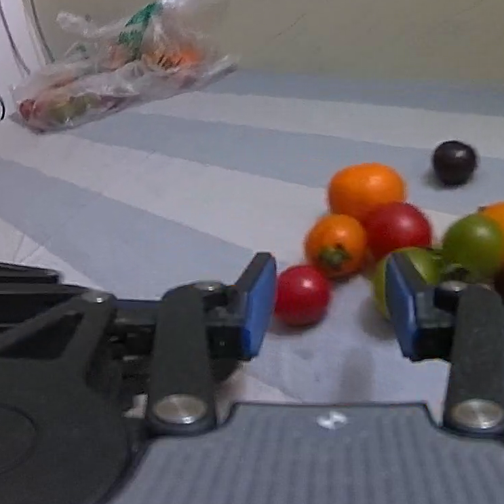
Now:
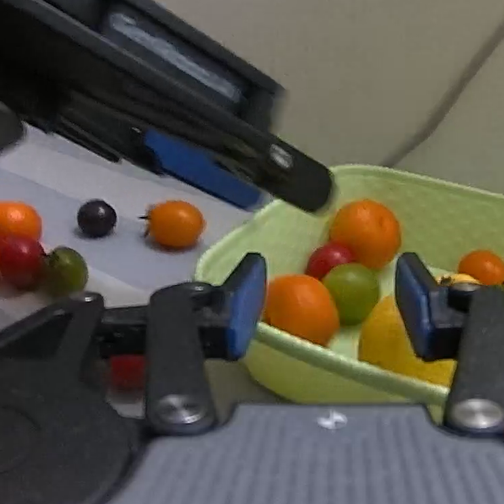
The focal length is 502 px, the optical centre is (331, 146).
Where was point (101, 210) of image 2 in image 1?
[458, 153]
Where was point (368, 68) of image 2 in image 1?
out of view
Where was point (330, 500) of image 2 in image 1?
on the gripper
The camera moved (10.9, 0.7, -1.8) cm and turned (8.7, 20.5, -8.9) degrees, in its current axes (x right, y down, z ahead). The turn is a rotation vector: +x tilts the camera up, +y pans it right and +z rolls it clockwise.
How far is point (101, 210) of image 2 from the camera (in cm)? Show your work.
In image 1: (458, 153)
Lens distortion: too large to triangulate
Estimated depth ~ 28.2 cm
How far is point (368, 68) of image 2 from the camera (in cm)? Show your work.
In image 1: out of view, so can't triangulate
Estimated depth ~ 37.7 cm
